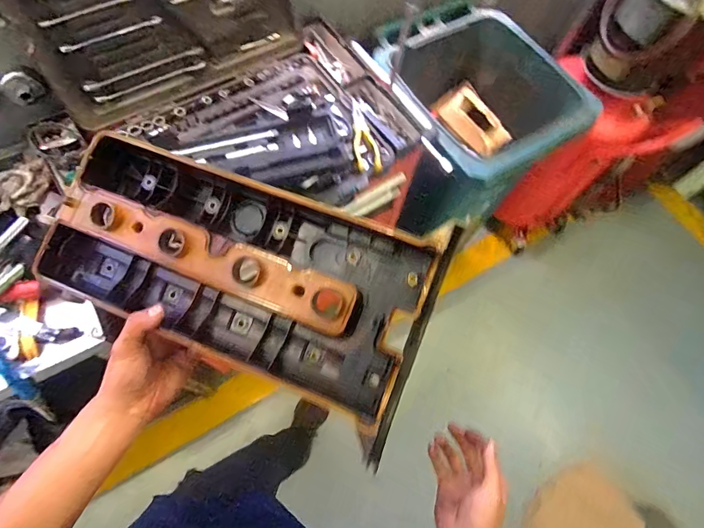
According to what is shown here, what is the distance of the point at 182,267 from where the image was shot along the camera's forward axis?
44.1 cm

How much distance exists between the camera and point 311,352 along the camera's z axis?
0.444m

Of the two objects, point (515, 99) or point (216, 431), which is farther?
point (216, 431)

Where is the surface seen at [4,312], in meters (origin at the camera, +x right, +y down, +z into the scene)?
(-0.633, 0.089, 0.724)

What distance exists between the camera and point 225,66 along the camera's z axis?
84.2cm

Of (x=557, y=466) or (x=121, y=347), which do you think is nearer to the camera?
(x=121, y=347)

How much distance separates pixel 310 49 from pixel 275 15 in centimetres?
12.6

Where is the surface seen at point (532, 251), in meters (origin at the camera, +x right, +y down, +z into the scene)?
(0.915, -0.065, 2.017)

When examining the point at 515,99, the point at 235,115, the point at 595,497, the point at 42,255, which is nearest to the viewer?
the point at 42,255

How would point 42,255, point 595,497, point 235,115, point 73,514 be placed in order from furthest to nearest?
1. point 595,497
2. point 235,115
3. point 42,255
4. point 73,514

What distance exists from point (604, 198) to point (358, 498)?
162.6 centimetres

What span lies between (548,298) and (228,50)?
1.755 metres

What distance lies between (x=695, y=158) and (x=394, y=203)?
182.6 cm

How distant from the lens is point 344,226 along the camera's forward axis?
452 millimetres

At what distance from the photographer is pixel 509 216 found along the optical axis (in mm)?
1666

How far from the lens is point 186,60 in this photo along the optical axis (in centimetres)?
80.6

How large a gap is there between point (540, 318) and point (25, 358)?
1.943 m

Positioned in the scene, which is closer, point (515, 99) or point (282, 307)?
point (282, 307)

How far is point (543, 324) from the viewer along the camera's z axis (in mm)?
1934

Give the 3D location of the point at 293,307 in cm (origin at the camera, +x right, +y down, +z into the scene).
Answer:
(-6.2, 4.6, 42.1)

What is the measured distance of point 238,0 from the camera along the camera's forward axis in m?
0.792

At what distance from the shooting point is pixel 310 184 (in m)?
0.765

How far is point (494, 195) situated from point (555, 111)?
0.982ft
